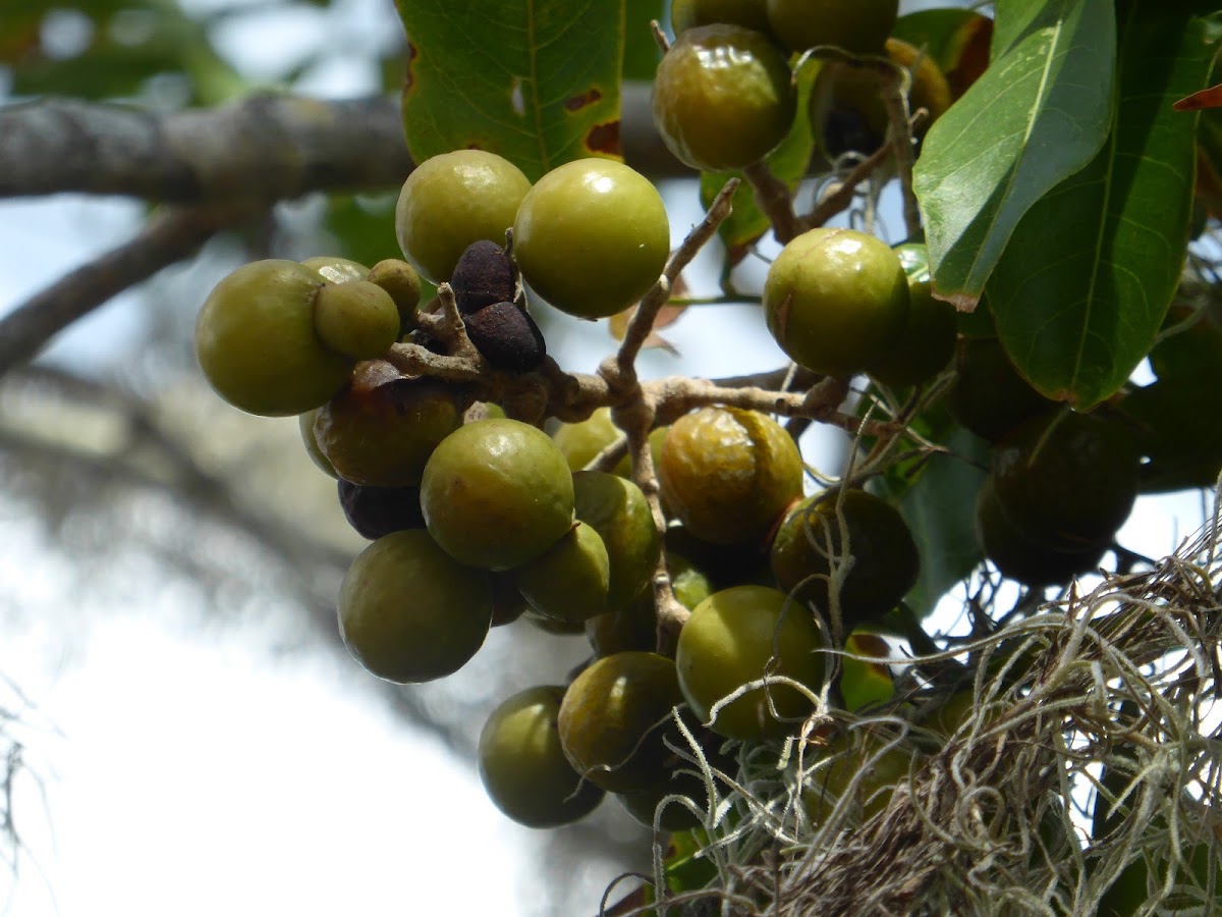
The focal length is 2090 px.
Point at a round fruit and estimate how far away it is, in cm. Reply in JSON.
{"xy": [592, 237], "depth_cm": 23.6}
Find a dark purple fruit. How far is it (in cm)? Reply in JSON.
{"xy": [380, 507], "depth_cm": 24.7}
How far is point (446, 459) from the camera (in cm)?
23.0
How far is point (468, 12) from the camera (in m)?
0.28
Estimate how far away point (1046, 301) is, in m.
0.24
